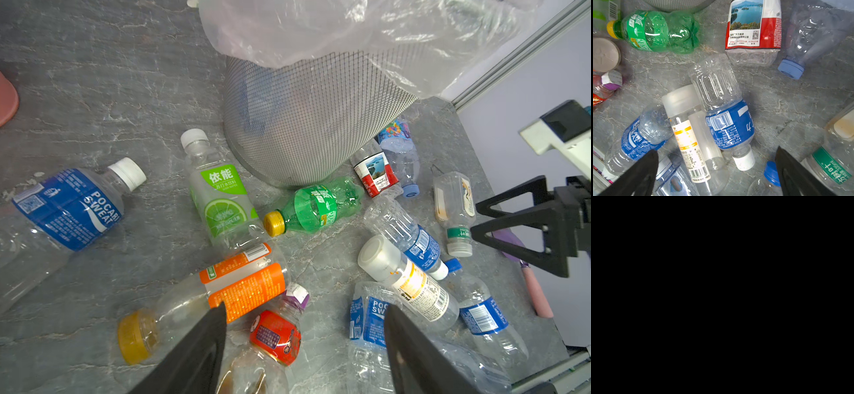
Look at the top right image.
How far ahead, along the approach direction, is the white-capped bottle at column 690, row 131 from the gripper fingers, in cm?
7.7 centimetres forward.

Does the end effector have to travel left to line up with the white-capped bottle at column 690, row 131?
yes

